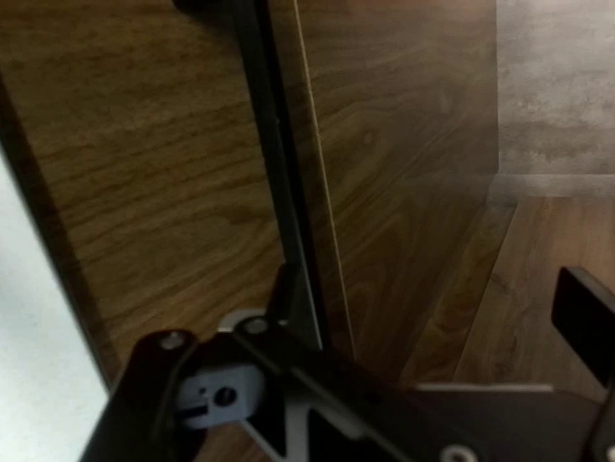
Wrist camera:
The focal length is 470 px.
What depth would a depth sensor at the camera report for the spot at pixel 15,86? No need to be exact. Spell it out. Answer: One hundred twenty-three millimetres
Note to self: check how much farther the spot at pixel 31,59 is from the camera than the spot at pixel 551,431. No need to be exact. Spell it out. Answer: Forty-four millimetres
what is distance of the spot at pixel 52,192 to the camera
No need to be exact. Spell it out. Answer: One hundred thirty-three millimetres
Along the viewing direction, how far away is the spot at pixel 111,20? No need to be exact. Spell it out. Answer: One hundred forty-five millimetres
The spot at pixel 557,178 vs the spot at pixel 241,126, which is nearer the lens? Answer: The spot at pixel 241,126
